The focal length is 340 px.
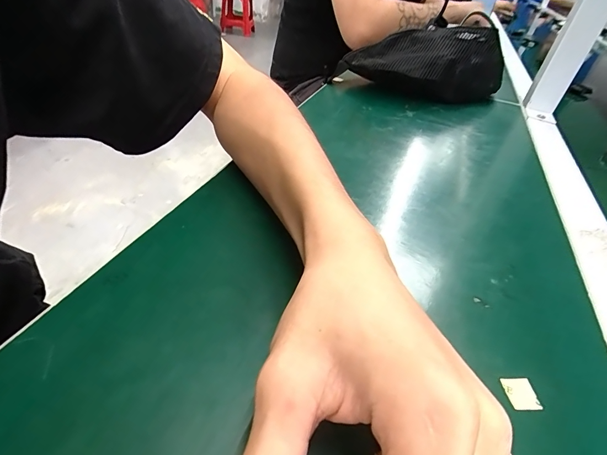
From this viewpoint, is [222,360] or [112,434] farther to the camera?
[222,360]

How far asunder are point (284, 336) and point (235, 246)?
0.114m

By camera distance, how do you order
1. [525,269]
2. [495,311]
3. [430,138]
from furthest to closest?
[430,138], [525,269], [495,311]

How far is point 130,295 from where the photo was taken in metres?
0.195

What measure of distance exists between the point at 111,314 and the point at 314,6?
0.905m

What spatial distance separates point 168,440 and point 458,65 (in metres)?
0.540

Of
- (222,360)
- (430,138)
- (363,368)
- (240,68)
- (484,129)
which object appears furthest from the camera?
(484,129)

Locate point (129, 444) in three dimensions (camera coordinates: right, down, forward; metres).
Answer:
(-0.071, 0.088, 0.138)

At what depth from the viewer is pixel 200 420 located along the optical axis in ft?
0.486

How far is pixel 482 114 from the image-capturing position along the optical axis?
1.649 ft

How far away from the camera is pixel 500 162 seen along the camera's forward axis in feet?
1.243

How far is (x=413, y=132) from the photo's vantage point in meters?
0.415

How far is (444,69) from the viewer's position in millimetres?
488

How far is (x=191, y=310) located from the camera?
0.634 ft

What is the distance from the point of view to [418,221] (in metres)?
0.286

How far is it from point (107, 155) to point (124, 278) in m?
1.615

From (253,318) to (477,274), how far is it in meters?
0.159

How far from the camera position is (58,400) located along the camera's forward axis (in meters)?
0.148

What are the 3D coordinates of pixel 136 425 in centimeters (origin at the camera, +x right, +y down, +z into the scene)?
(-7.1, 8.3, 14.4)

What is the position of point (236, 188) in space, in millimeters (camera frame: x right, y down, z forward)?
(-57, -33, 289)

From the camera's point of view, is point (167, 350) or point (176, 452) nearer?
point (176, 452)

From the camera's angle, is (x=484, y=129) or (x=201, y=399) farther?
(x=484, y=129)

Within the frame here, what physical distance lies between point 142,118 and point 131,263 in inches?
4.95
